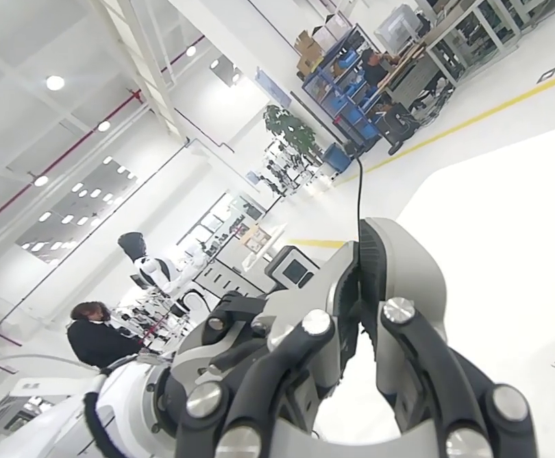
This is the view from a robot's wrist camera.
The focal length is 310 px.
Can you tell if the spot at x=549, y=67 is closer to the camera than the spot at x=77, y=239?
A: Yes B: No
A
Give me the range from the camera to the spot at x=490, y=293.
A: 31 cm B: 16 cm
A
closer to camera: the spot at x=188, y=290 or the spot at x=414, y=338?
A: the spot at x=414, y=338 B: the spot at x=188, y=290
A
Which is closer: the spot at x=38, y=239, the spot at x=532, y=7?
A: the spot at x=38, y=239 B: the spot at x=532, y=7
B
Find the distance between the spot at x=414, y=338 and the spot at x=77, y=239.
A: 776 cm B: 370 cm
A
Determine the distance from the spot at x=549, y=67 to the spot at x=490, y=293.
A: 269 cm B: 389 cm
A
